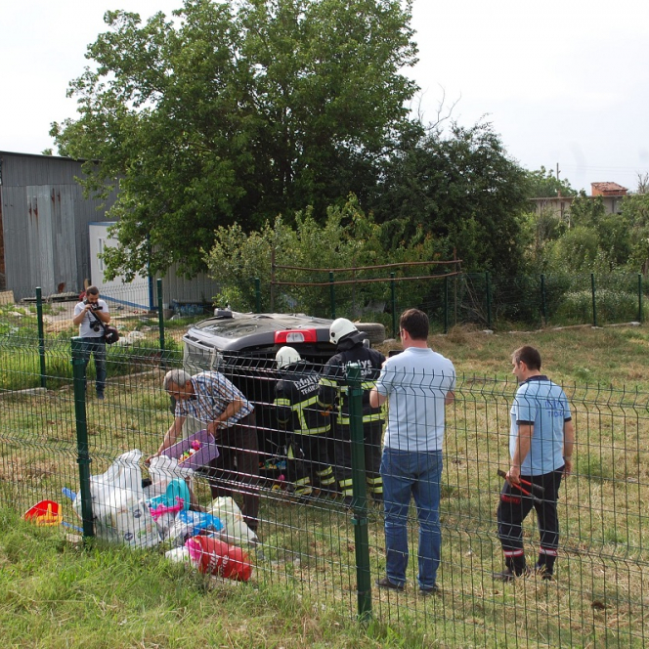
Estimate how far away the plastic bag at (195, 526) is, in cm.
482.0
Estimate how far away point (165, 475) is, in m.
5.08
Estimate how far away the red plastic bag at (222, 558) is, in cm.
454.3
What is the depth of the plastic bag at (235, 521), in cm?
480.9
